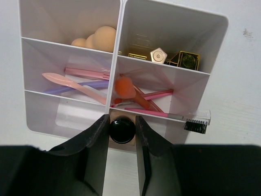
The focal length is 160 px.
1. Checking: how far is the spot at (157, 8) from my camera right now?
14.2 cm.
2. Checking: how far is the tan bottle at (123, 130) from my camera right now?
13.0 cm.
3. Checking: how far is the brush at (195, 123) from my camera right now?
16.0 cm.
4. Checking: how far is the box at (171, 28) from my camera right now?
17.0 cm.
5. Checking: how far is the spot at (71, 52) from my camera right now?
17.0 cm.
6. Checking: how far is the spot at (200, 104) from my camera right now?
16.3 cm.
